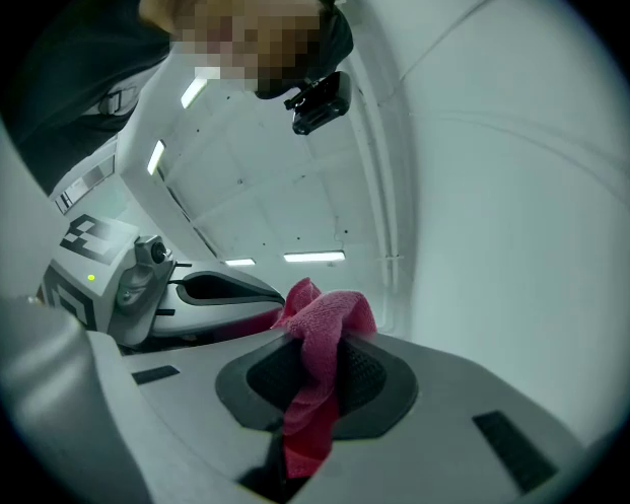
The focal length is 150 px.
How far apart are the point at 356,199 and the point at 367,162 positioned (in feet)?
2.89

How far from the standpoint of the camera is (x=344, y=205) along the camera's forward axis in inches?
90.50

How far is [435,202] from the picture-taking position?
2.971 feet

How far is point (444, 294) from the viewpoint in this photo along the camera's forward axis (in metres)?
0.89

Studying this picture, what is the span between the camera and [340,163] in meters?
1.86

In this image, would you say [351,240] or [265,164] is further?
[351,240]

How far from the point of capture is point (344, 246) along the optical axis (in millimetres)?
2877

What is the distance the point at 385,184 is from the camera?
1.38m

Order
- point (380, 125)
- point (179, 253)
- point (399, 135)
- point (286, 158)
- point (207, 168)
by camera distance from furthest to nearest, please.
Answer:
1. point (179, 253)
2. point (207, 168)
3. point (286, 158)
4. point (399, 135)
5. point (380, 125)

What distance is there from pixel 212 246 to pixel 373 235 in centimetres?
450.4

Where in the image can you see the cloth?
[324, 326]

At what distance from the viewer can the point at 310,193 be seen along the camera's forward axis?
231.1 centimetres

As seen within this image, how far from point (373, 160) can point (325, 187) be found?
985mm

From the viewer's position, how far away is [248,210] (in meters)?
2.92

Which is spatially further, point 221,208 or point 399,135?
point 221,208

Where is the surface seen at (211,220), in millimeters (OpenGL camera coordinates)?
(-2639, 798, -3476)

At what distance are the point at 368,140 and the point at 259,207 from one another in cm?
225.7

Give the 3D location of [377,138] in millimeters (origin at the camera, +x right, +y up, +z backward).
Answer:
(541, 987, -1096)
